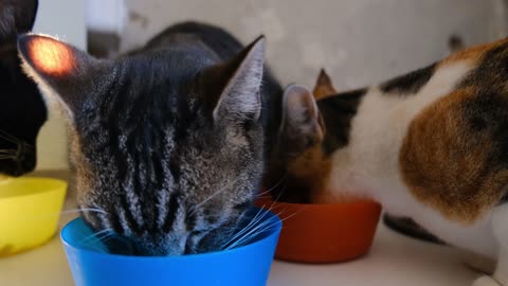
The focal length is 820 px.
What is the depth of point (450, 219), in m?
0.695
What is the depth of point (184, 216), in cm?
59.4
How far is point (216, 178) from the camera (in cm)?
60.8
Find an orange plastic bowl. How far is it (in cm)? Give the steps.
Location: (324, 230)
Edge pixels: (280, 232), (375, 229)
Apparent size = √((375 − 280)² + (232 − 229)²) = 95 px
Actual size ≈ 8.5 cm
Distance = focal length × actual size / apparent size = 820 × 8.5 / 95 = 73.4 cm
